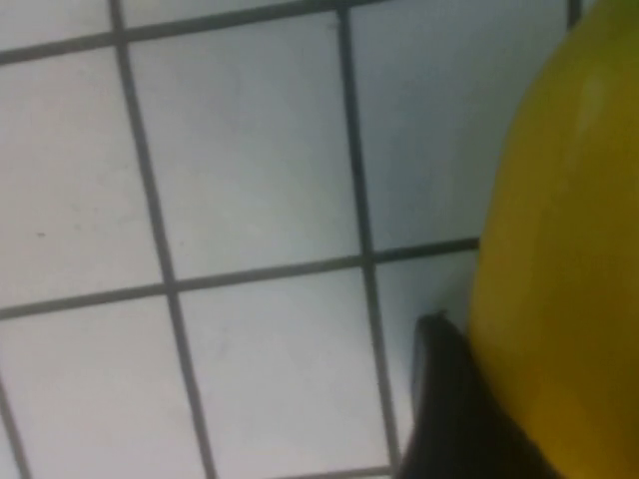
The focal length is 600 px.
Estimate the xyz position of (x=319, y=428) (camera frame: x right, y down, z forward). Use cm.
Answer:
(0.0, 3.9, 13.4)

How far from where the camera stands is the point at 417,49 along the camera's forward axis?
114 mm

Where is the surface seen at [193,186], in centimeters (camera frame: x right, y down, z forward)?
(-2.5, -1.3, 12.0)

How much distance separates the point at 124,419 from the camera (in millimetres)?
134

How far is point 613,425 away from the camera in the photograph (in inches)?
3.39

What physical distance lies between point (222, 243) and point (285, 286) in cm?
1.6

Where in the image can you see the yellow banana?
(569, 250)

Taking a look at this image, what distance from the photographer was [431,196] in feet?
0.395

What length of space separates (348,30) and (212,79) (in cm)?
2.7

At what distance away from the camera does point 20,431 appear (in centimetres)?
13.4

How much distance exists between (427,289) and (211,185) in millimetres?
49

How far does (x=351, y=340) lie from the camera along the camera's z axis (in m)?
0.129

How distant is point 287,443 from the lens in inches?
5.32

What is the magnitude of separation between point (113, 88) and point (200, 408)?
6.9 centimetres

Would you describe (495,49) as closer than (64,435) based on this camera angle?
Yes

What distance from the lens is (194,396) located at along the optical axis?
5.20 inches
